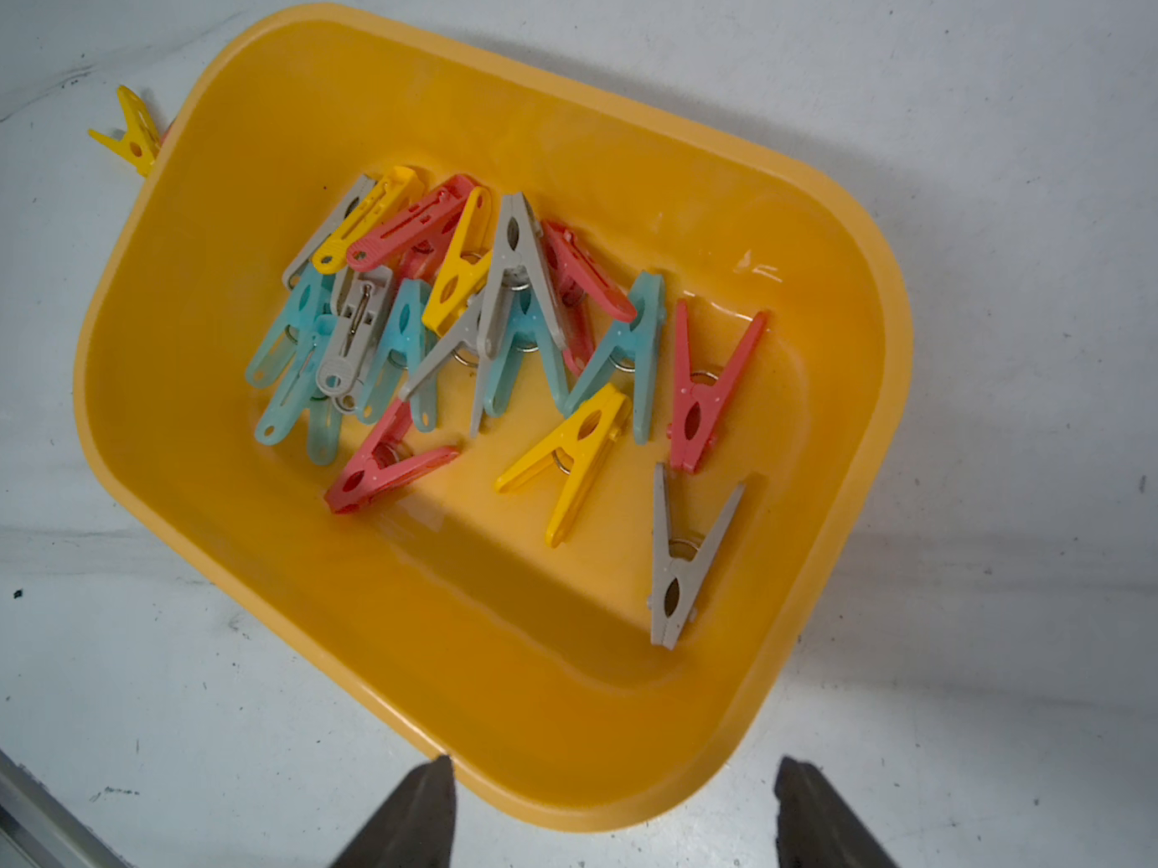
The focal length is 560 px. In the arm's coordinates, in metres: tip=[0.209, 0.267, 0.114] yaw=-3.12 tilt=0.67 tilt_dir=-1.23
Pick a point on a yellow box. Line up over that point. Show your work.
Yellow box: at (476, 632)
Where the gripper would land: (688, 693)
Error right in the picture ≈ -0.076 m
Error up in the picture ≈ 0.016 m
Picture right, in the arm's axes = (cos(yaw), sin(yaw)) = (cos(-3.12), sin(-3.12)) = (-1.000, -0.022)
Picture up, in the arm's axes = (-sin(yaw), cos(yaw)) = (0.022, -1.000)
Move = error right × picture right + error up × picture up = -0.076 × (-1.000, -0.022) + 0.016 × (0.022, -1.000) = (0.076, -0.014) m
New position = tip + move = (0.209, 0.267) + (0.076, -0.014) = (0.285, 0.253) m
Distance to move = √(0.076² + (-0.014)²) = 0.077 m
Lined up to begin with (within 0.02 m)? 0.077 ≥ 0.02, so no
